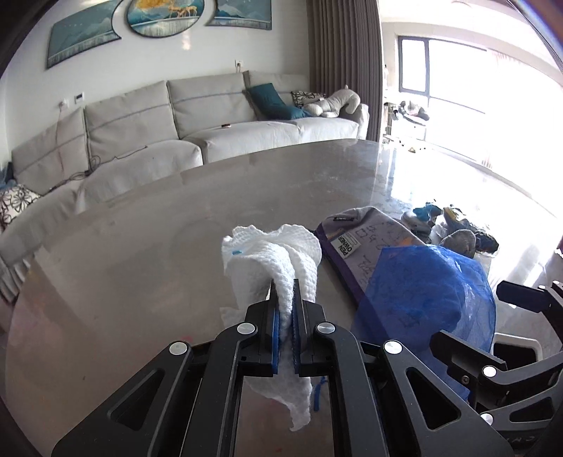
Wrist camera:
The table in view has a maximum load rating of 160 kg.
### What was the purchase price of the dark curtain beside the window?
The photo cannot show that.

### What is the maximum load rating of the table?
160 kg

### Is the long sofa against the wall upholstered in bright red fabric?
No, the sofa is a pale grey or off-white colour.

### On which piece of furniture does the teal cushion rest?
The teal cushion rests on the sofa.

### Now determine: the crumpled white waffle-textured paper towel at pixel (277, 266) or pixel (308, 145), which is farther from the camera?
pixel (308, 145)

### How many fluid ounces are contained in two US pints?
32 US fluid ounces

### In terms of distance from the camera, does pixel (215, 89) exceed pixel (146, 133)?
Yes.

